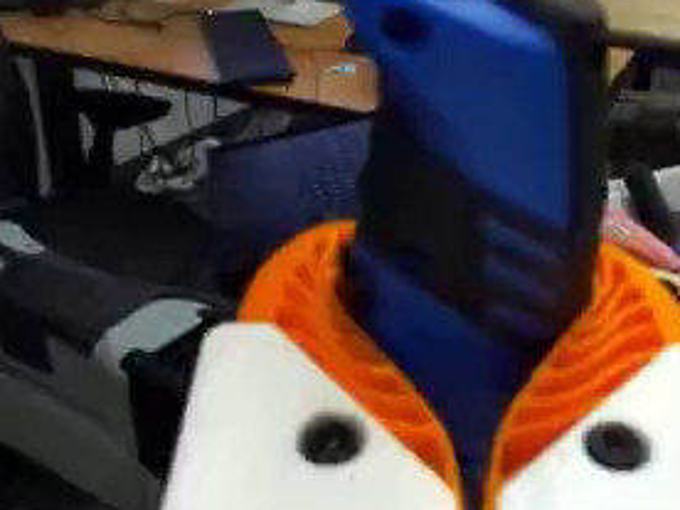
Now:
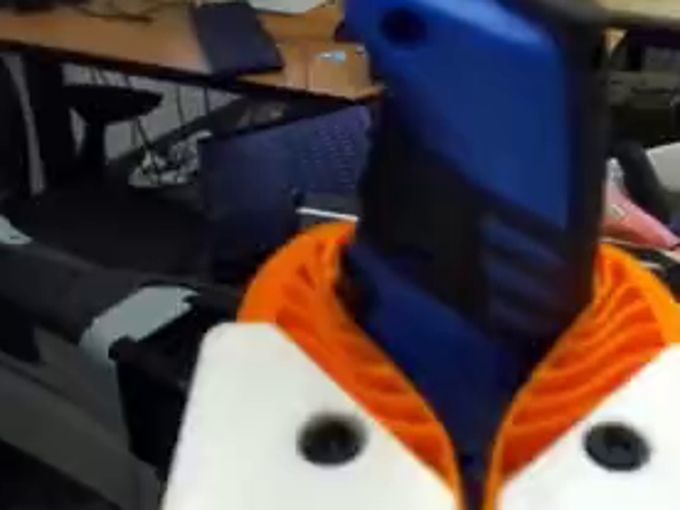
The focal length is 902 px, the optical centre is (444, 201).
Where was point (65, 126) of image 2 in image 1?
[74, 131]
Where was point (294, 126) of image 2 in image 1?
[303, 137]
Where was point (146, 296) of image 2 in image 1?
[158, 309]
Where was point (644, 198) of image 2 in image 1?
[649, 218]
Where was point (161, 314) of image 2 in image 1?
[173, 327]
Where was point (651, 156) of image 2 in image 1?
[658, 177]
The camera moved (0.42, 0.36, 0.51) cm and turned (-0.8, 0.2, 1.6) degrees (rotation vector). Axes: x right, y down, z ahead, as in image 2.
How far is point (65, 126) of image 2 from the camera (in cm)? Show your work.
Match in image 1: (74, 131)
Lens distortion: small
Corrected for the turn = (74, 131) rotated by (0.8, -0.2, -1.6) degrees = (68, 129)
Shift in x = 68 − 65 = 3 px, too small to triangulate
Depth ≈ 225.3 cm
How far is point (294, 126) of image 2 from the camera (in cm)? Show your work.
Match in image 1: (303, 137)
Lens distortion: small
Corrected for the turn = (303, 137) rotated by (0.8, -0.2, -1.6) degrees = (298, 128)
Shift in x = 298 − 294 = 4 px, too small to triangulate
Depth ≈ 118.6 cm
